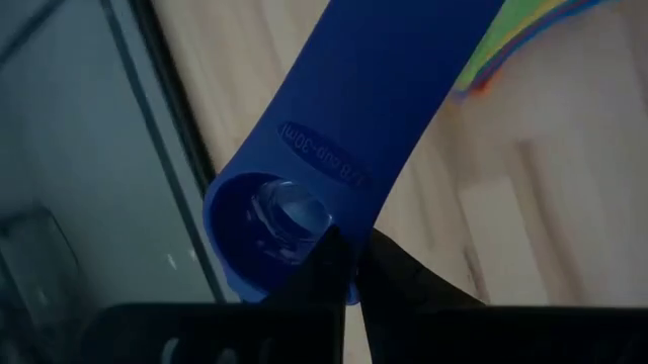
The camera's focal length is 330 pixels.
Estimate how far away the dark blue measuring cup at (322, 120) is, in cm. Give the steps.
True size ≈ 3.8 cm
Endpoints: (276, 94), (402, 166)
Size in pixels = sqrt((402 - 276)^2 + (166 - 94)^2) = 145 px
Depth = focal length * true size / size in pixels = 330 * 3.8 / 145 = 8.6 cm
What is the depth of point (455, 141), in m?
0.278
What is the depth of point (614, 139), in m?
0.235
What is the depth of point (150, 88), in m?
0.394
